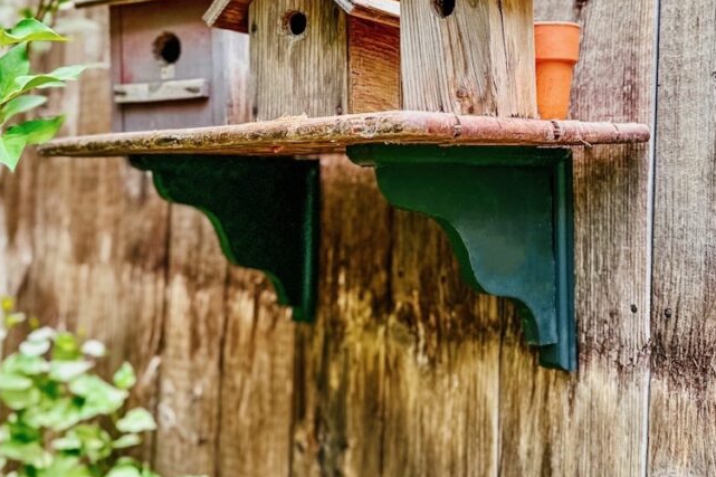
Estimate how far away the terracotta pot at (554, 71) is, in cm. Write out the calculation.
Opposite edges: (557, 21), (557, 119)
Physical span ~ 8.9 cm
Span in the image = 119 - 21 = 98 px
Focal length ~ 910 px
Depth = focal length * physical span / span in the image = 910 * 8.9 / 98 = 82.6 cm
